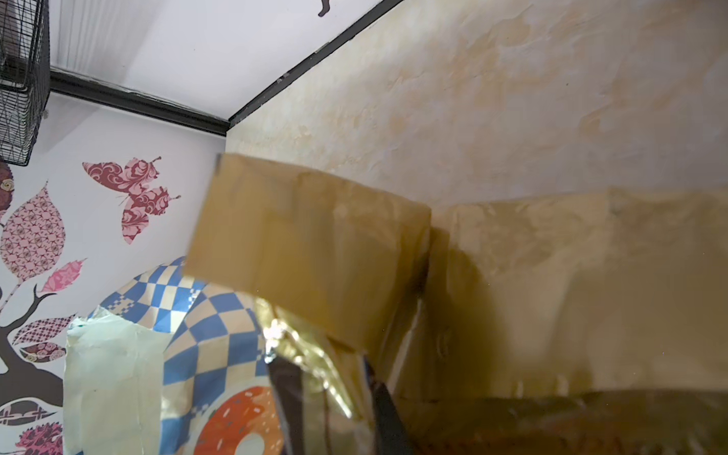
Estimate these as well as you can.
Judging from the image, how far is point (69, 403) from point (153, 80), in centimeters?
About 61.1 cm.

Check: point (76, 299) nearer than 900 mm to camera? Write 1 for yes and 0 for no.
1

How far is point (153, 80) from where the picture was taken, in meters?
About 0.656 m.

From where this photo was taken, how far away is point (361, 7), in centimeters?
About 45.8 cm.

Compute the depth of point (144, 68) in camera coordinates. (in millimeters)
About 615 mm.

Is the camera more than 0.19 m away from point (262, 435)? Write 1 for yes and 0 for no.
0

